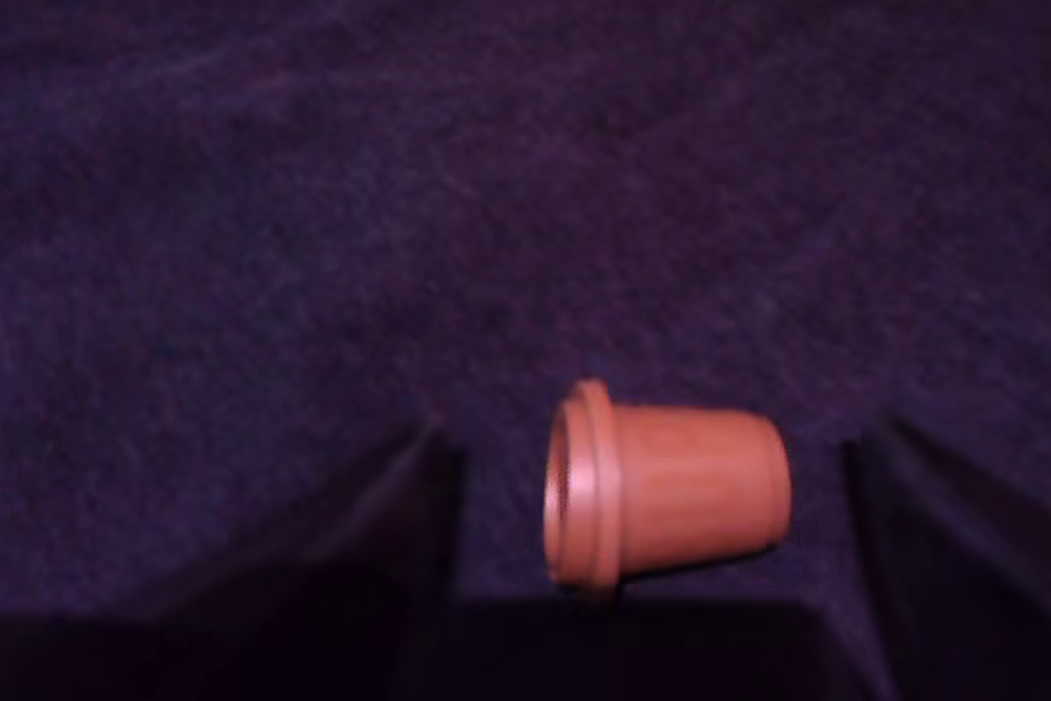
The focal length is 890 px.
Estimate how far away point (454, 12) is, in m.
0.23
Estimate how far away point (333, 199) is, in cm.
18.6
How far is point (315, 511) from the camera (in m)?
0.10
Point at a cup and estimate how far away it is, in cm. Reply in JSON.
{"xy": [654, 488], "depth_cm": 12.3}
